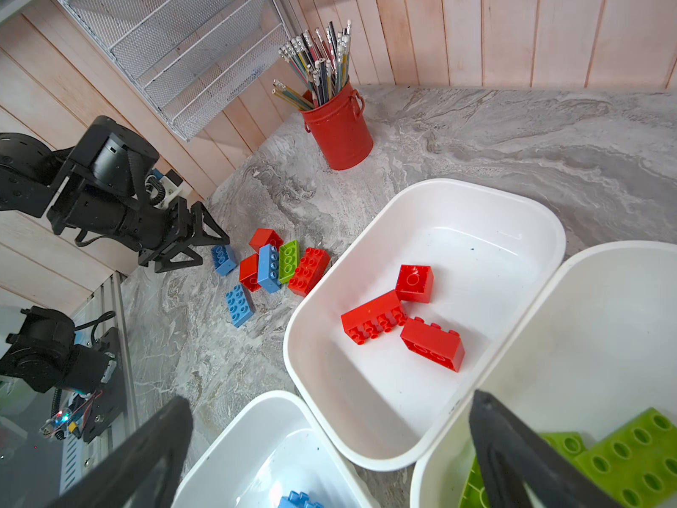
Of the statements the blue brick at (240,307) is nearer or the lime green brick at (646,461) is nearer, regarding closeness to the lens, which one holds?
the lime green brick is nearer
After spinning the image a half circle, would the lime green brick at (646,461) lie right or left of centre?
left
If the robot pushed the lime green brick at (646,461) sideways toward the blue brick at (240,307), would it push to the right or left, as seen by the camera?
left
